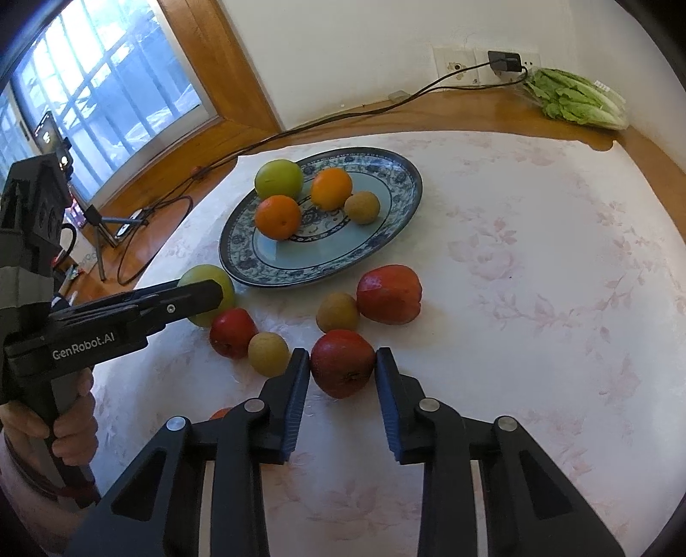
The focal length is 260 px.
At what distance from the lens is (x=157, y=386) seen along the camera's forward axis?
16.3 cm

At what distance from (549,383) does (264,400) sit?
0.13 meters

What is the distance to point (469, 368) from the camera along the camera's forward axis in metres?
0.12

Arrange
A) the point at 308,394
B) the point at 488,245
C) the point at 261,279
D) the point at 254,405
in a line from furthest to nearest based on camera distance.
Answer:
the point at 261,279
the point at 488,245
the point at 308,394
the point at 254,405

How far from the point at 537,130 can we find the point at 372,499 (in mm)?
411

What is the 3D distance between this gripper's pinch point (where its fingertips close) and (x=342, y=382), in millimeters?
20

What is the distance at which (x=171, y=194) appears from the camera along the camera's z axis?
18.30 inches

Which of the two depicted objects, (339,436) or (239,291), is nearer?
(339,436)

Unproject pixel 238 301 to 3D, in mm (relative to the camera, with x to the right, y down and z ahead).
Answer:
(-79, 11, 187)

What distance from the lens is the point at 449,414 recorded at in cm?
7.2

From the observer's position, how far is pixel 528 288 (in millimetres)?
126

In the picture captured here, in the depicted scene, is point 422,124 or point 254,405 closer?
point 254,405

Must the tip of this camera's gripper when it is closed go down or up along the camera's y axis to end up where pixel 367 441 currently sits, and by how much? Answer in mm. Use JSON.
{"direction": "down", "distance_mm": 36}

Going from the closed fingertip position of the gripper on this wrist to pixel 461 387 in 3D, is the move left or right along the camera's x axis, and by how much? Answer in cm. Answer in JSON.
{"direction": "right", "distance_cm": 5.5}

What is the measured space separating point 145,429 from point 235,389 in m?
0.10

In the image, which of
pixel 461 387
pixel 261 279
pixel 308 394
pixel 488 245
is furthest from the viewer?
pixel 261 279

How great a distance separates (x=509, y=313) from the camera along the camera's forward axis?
0.12 meters

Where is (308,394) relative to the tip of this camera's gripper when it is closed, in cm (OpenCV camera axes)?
(-2.0, 2.0, 0.3)

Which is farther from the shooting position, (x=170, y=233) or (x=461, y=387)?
(x=170, y=233)

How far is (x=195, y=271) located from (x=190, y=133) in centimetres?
52.6

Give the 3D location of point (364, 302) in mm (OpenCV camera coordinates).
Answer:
(10, 7, 131)

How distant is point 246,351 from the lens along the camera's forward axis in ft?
0.48

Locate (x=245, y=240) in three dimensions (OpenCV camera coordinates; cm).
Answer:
(-8.6, -4.2, 21.9)

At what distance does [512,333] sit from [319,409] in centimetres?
10.7

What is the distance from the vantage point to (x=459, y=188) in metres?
0.19

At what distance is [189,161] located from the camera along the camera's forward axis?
1.465 feet

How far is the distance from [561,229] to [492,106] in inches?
12.14
